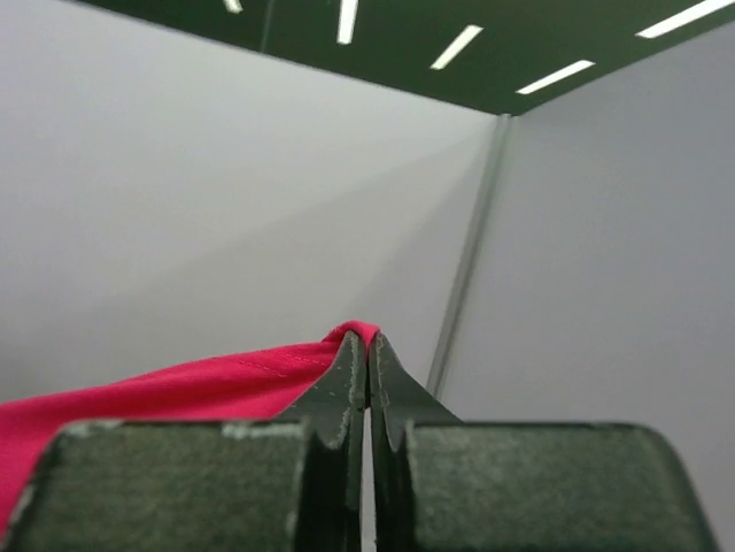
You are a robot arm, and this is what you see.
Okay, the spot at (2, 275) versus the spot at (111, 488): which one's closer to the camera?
The spot at (111, 488) is closer.
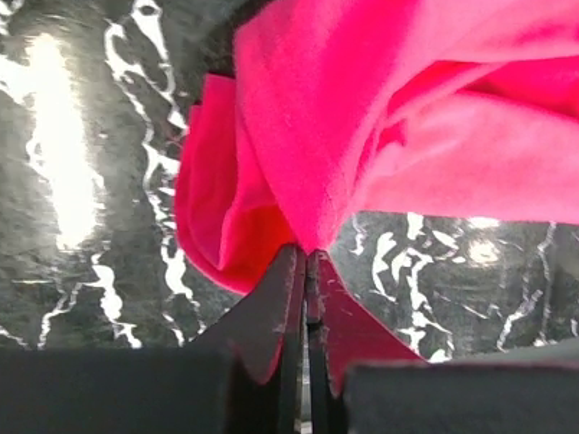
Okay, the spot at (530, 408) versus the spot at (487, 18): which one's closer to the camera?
The spot at (530, 408) is closer.
